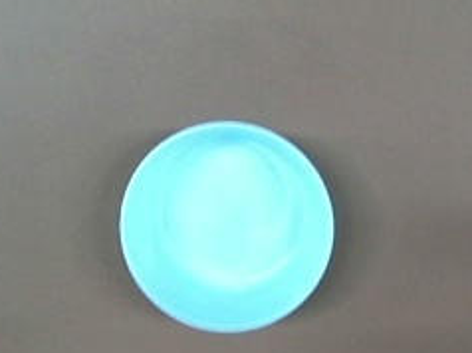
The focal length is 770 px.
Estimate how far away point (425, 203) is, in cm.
47.6
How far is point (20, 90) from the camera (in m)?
0.458
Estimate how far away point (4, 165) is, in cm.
46.6
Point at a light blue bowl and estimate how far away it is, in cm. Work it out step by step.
Pixel: (227, 223)
Opposite edges: (121, 227), (332, 227)
Size in the image = 332 - 121 = 211 px
Actual size ≈ 12.2 cm
Distance = focal length · actual size / size in the image = 770 · 12.2 / 211 = 44.5 cm
